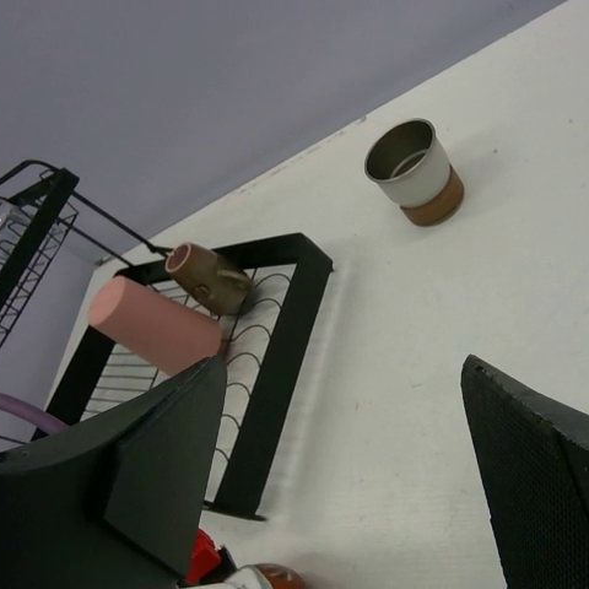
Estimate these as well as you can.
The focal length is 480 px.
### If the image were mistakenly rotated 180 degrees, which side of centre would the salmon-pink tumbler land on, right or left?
Right

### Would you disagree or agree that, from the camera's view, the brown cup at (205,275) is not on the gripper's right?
Agree

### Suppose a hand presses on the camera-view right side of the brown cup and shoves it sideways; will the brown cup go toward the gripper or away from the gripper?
Away from the gripper

